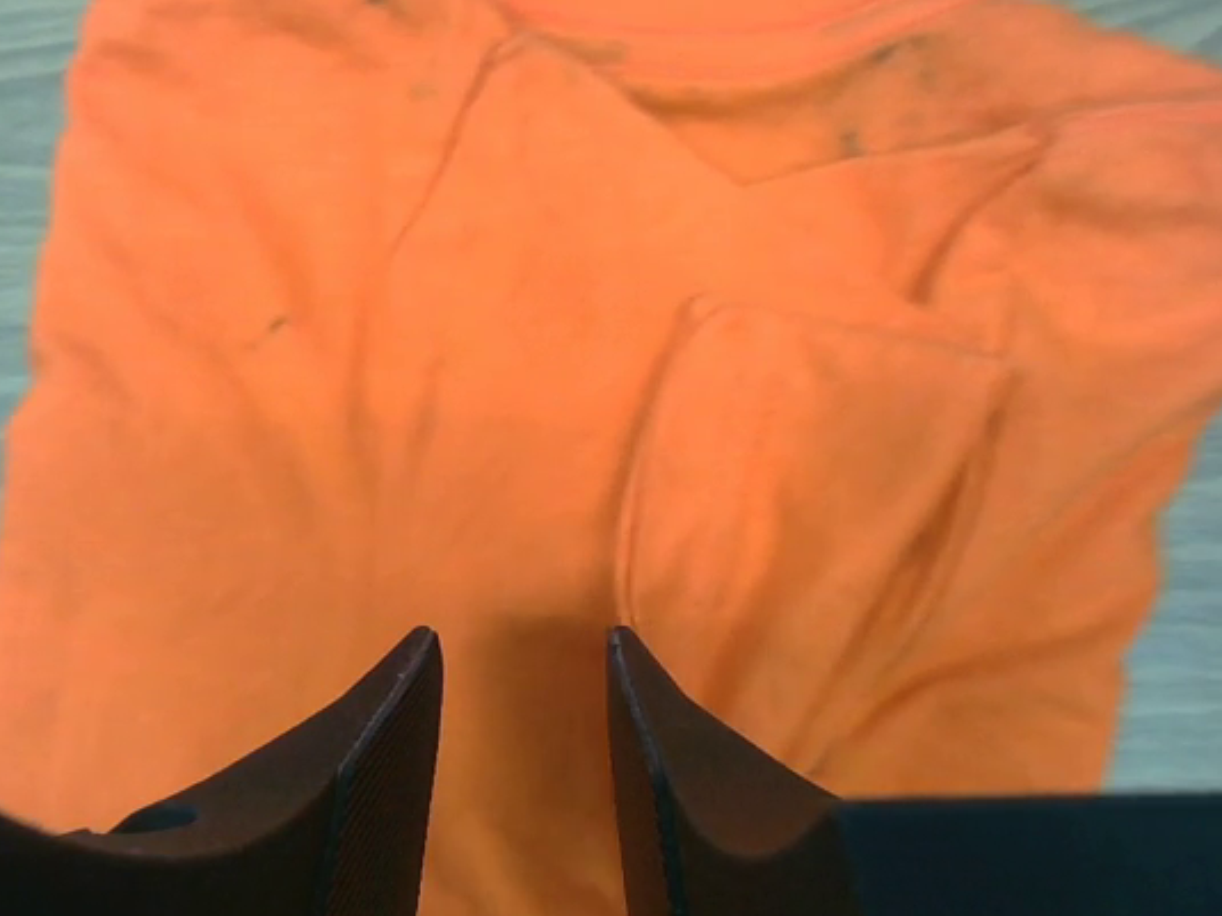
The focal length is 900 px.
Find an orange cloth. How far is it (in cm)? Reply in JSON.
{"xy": [793, 330], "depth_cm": 17.4}
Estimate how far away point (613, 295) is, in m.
0.177
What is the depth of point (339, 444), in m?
0.181
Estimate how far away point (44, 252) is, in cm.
18.9
